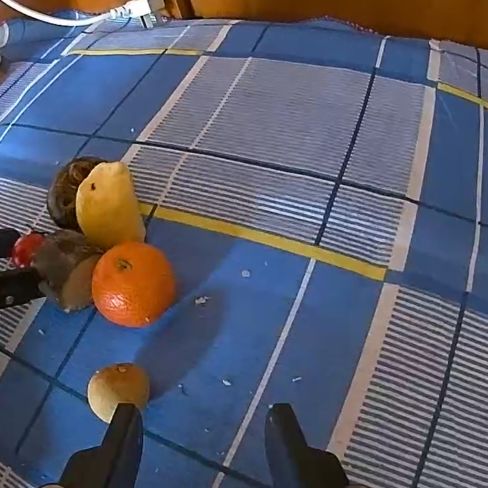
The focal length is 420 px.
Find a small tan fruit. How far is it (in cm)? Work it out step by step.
Position in the image: (126, 381)
Edges: (88, 400), (149, 380)
Apparent size = sqrt((149 - 88)^2 + (400 - 380)^2) = 64 px
Physical size ≈ 2.8 cm
Depth = focal length * physical size / apparent size = 420 * 2.8 / 64 = 18.4 cm
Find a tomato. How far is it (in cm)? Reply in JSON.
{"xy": [30, 241], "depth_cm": 21.9}
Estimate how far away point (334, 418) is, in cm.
16.4
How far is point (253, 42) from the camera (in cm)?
28.6
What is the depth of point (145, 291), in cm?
18.2
